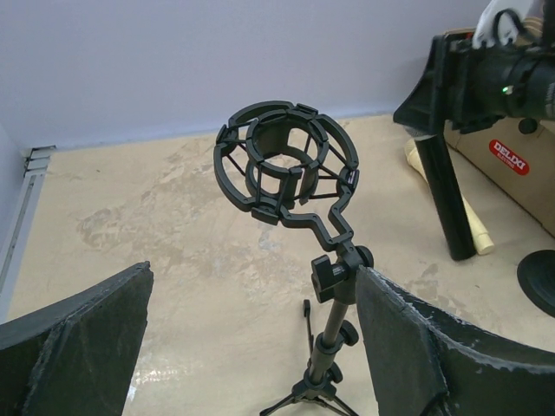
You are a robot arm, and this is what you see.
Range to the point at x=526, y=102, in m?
0.327 m or so.
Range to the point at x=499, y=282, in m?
0.513 m or so.
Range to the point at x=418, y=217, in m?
0.588 m or so.
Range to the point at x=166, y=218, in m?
0.573 m or so.
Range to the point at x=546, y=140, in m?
0.518 m or so.
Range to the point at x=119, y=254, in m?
0.527 m or so.
